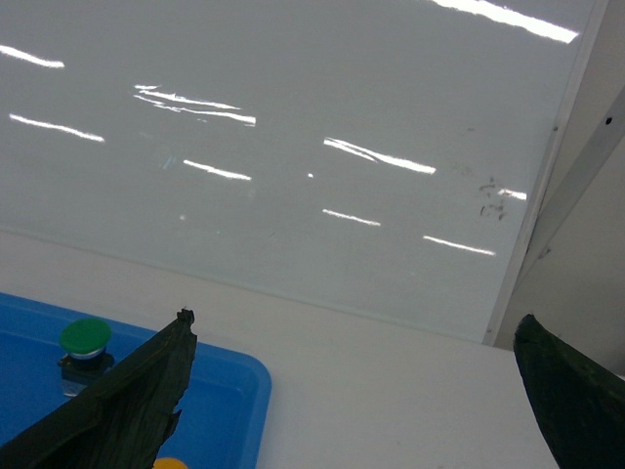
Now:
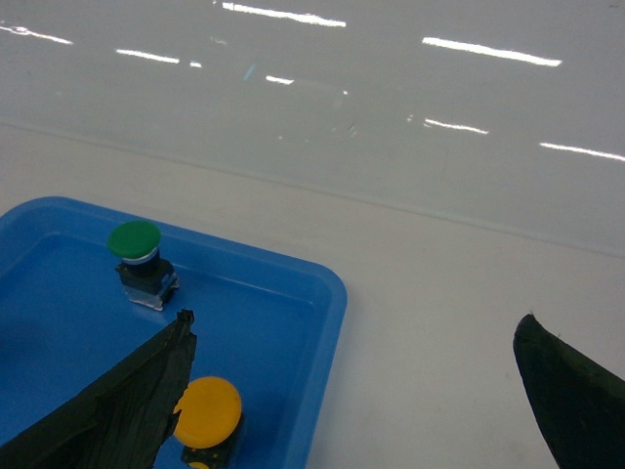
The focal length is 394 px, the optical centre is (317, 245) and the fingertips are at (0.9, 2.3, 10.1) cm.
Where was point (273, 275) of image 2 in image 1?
[206, 365]
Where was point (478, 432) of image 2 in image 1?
out of view
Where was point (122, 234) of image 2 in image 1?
[75, 330]
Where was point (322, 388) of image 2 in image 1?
[254, 466]
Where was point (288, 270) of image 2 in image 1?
[220, 360]
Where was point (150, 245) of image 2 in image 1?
[102, 341]
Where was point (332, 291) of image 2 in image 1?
[259, 379]
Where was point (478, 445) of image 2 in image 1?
out of view
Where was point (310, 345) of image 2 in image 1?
[240, 429]
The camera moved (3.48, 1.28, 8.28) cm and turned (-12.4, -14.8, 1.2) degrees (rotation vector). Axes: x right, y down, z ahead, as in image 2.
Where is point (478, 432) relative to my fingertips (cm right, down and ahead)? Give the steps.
Match in image 1: out of view, so can't triangulate
Depth by eye ~ 29.5 cm
Right of the camera ~ 12.2 cm
Down from the camera ~ 14.1 cm
From the fingertips = (right, down, depth) - fingertips = (12.2, 14.1, 29.5) - (0.9, 2.3, 10.1) = (11.3, 11.8, 19.4) cm
Between the fingers? no
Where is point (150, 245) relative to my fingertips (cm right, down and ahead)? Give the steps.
Match in image 1: (102, 341)
Lens distortion: small
Without the rotation = (102, 341) rotated by (12.4, 14.8, -1.2) degrees = (225, 252)
Parallax in x = 225 - 150 = 75 px
Pixels from centre = 225 - 317 = -92 px
Depth = (focal length * move right - pixels from centre * move ahead) / parallax = (394 * 3.48 - (-92) * 8.28) / 75 = (1371.12 - (-761.76)) / 75 = 2132.88 / 75 = 28.4 cm
Right of the camera = (x - centre x) * depth / focal length = (150 - 317) * 28.4 / 394 = -12.0 cm
Down from the camera = (y - centre y) * depth / focal length = (245 - 245) * 28.4 / 394 = 0.0 cm
From the fingertips = (right, down, depth) - fingertips = (-12.0, 0.0, 28.4) - (0.9, 2.3, 10.1) = (-12.9, -2.3, 18.3) cm
Between the fingers? no
